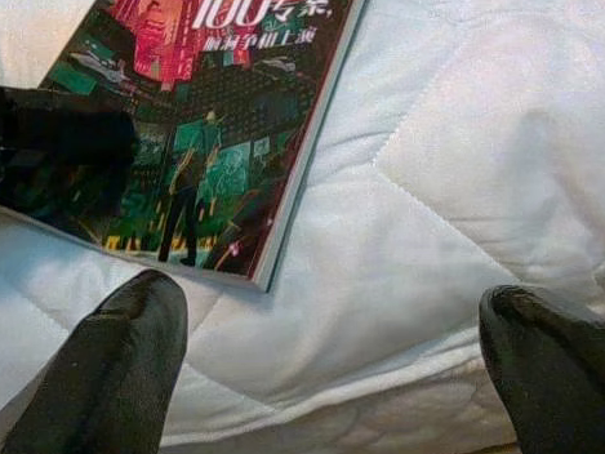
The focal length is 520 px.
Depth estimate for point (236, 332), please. 22.8 centimeters.
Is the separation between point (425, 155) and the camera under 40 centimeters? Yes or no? Yes.
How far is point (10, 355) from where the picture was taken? 21.9 centimeters.
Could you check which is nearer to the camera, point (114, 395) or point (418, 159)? Point (114, 395).
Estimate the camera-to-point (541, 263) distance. 24.3 centimeters.
